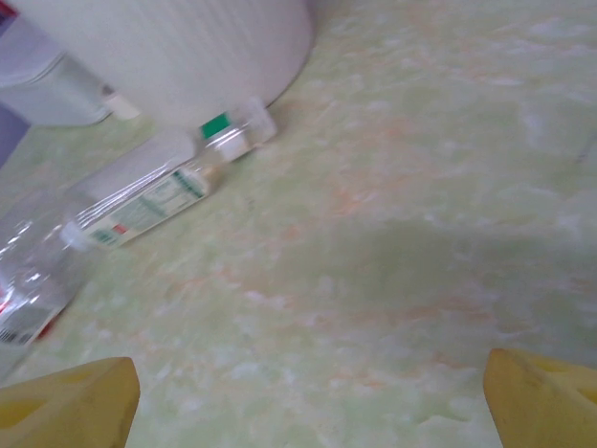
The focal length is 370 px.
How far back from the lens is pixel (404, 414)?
Around 21.1 cm.
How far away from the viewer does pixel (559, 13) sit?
It's 29.4 cm away.
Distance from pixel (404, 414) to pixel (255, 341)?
About 11.2 cm, straight-line.
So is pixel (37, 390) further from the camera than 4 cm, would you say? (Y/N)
Y
